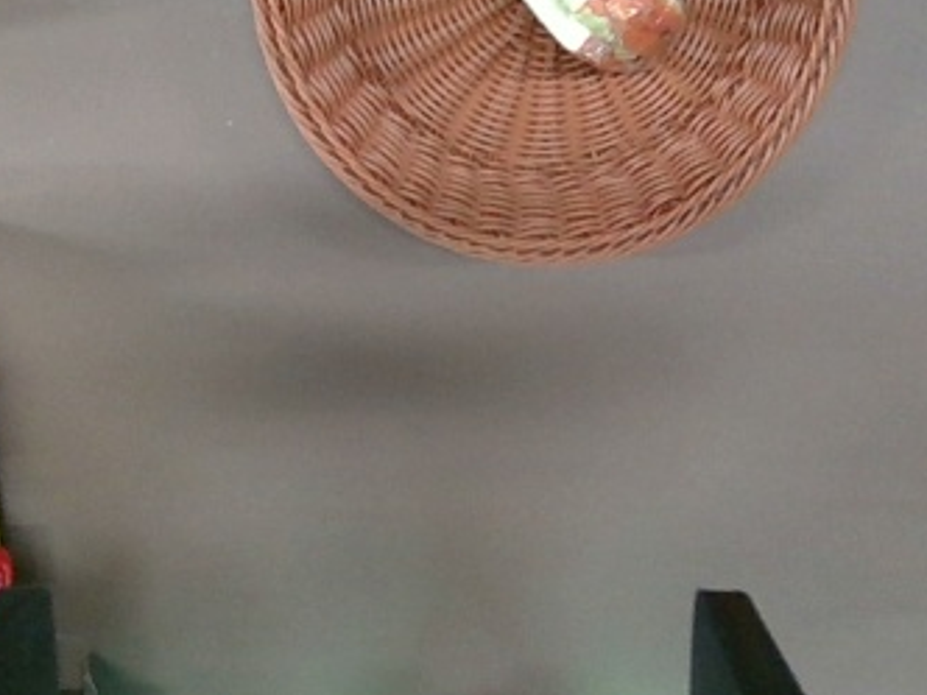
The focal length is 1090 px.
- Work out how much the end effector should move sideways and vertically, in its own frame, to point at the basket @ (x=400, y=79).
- 1.9 cm left, 7.8 cm up.
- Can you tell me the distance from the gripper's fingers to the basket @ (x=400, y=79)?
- Roughly 45.0 cm.
